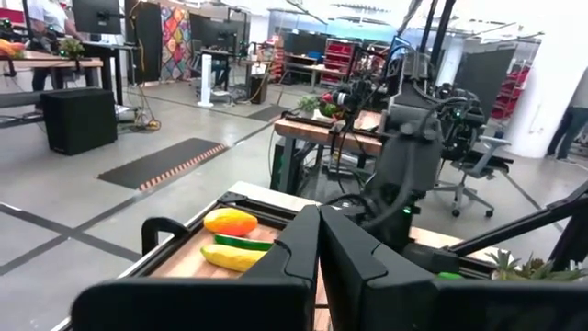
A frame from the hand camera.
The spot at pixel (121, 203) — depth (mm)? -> Approximately 2229 millimetres.
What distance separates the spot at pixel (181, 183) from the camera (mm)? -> Roughly 2652 millimetres from the viewpoint.
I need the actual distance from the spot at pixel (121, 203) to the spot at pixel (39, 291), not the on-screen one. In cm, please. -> Close to 87.6 centimetres.
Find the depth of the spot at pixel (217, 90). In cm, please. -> About 569.4 centimetres.
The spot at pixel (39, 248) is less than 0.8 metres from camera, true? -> No.
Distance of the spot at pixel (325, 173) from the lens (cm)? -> I'd estimate 287.2 centimetres.
